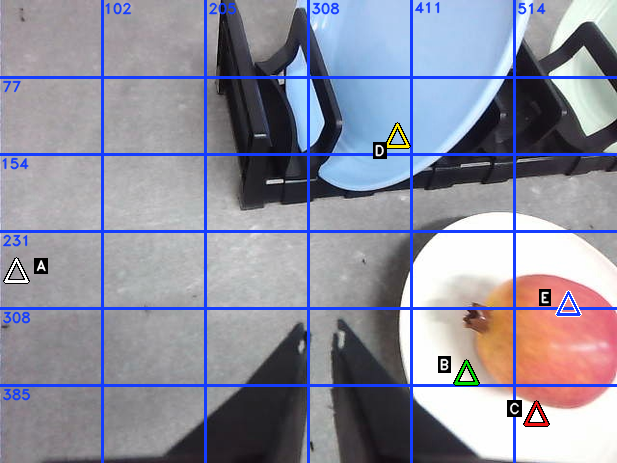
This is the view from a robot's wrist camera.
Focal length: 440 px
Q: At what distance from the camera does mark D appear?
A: approximately 0.285 m
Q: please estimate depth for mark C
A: approximately 0.292 m
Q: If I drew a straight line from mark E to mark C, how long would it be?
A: approximately 0.092 m
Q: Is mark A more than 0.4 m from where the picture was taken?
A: no
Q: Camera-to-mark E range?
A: approximately 0.247 m
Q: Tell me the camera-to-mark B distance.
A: approximately 0.296 m
